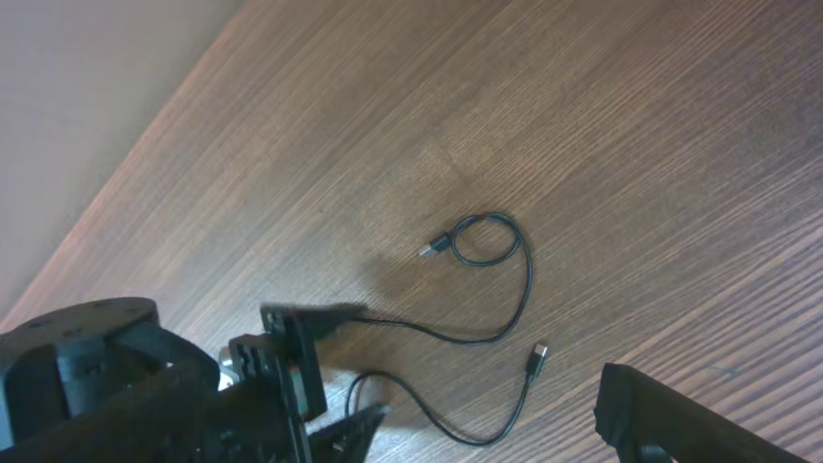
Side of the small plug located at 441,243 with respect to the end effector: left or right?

Hmm, right.

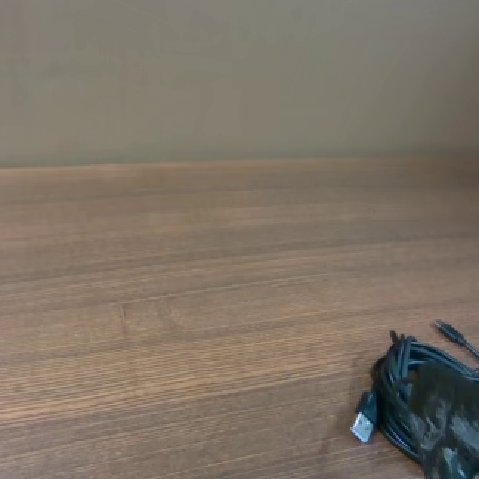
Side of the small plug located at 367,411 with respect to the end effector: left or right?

Hmm, right.

